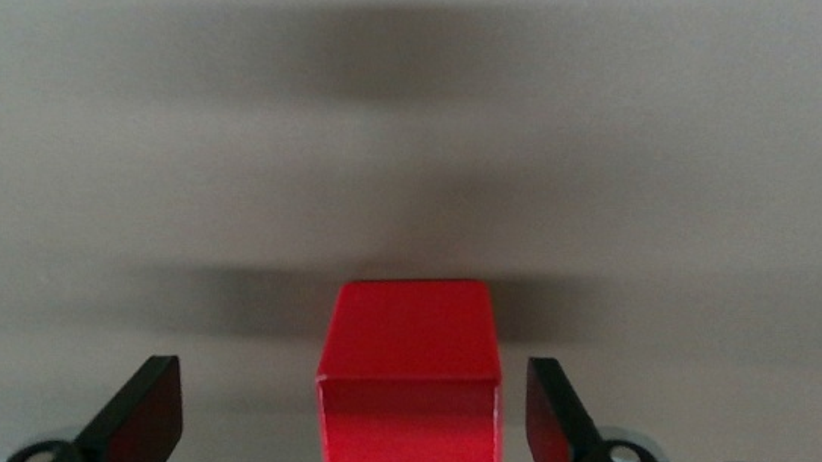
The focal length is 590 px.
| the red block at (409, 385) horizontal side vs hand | right |
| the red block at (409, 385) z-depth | 15cm |
